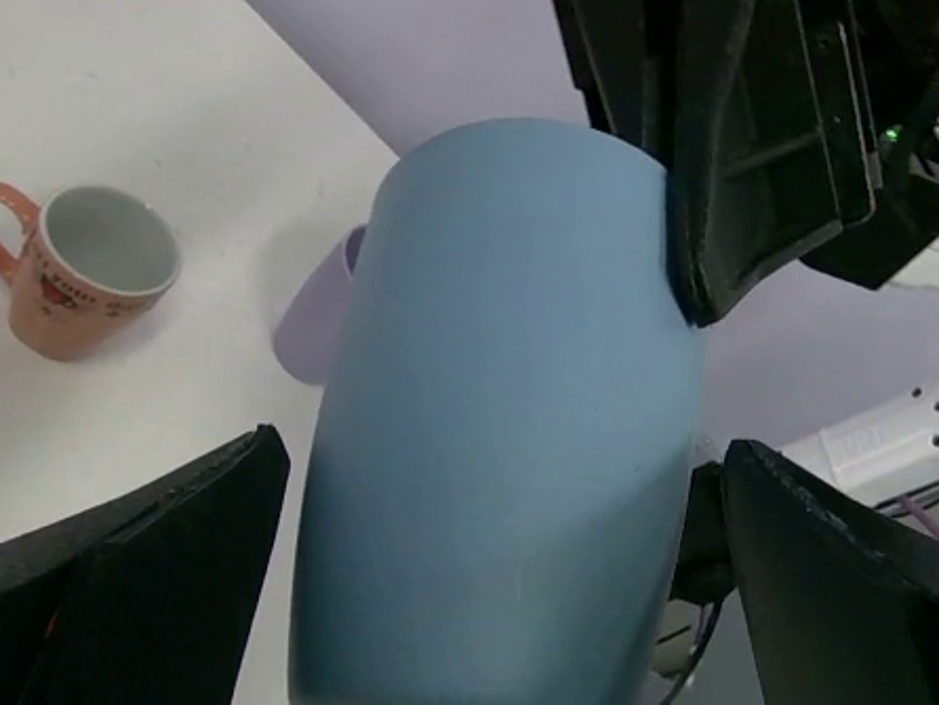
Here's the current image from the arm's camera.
What lateral correction lines the TCP up with the mug seen at <100, 259>, in millimeters?
239 mm to the left
Question for the scene: gripper goes 330 mm ahead in its facing direction — is the mug seen at <100, 259> still beyond it? Write 1 for yes and 0 for no.
0
Depth reading at the blue cup seen at <510, 417>, in millimeters?
About 126 mm
